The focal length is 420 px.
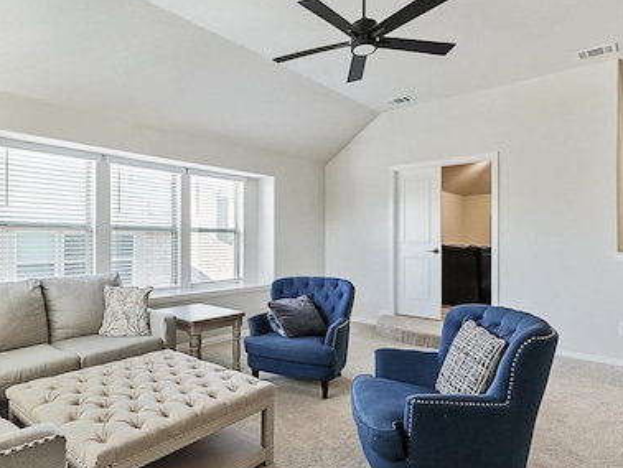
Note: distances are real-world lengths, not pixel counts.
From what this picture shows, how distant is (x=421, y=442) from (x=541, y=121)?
13.8 ft

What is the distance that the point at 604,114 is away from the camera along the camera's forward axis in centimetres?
457

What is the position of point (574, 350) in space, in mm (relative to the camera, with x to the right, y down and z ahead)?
(2659, 1202, 4750)

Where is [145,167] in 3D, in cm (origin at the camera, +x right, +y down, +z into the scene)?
(-192, -76, 460)

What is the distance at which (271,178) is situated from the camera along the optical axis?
587 centimetres

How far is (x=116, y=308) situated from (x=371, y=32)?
9.13 feet

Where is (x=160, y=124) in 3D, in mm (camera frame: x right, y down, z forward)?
(-1634, -1168, 4317)

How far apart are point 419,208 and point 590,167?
190cm

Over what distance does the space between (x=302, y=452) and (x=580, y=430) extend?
6.07 ft

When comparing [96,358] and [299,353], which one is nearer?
[96,358]

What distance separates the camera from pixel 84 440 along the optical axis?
62.3 inches

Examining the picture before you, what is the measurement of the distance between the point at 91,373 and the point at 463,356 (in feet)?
6.66

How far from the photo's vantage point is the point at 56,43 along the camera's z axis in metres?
2.95

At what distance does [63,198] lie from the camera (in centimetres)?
387

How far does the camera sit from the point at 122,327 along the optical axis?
3243 millimetres

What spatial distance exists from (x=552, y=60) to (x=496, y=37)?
915 mm

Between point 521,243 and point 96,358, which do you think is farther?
point 521,243

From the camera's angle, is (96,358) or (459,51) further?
(459,51)

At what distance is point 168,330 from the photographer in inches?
130

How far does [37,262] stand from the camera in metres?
3.66

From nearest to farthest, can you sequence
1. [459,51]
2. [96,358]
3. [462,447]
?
[462,447] < [96,358] < [459,51]

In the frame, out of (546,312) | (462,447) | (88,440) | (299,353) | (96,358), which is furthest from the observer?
(546,312)

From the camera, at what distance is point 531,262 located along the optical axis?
5000 mm
